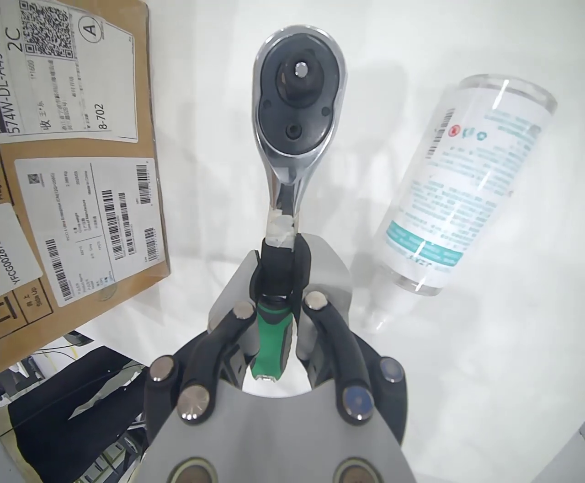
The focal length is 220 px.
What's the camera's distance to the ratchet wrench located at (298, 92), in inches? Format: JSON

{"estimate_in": 3.1}

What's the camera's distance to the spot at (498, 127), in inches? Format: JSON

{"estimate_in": 3.0}

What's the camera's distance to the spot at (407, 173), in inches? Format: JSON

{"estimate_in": 5.0}

